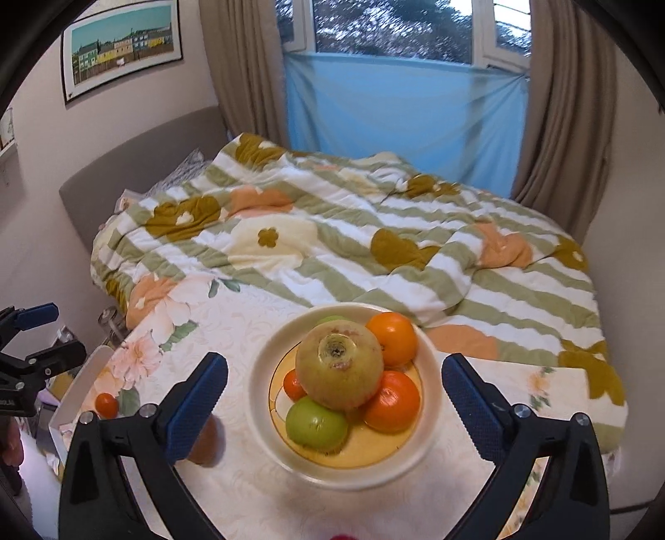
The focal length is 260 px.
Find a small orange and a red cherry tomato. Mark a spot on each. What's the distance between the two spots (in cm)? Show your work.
Small orange: at (393, 330), depth ≈ 24.2 cm
Red cherry tomato: at (294, 391), depth ≈ 23.3 cm
Offset in the image plane ≈ 11.3 cm
Depth offset = 24.2 - 23.3 = 0.9 cm
Distance = √(offset in the image plane² + depth offset²) = √(11.3² + 0.9²) = 11.3 cm
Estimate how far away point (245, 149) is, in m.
0.961
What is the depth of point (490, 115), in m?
0.872
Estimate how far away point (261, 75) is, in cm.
99.2
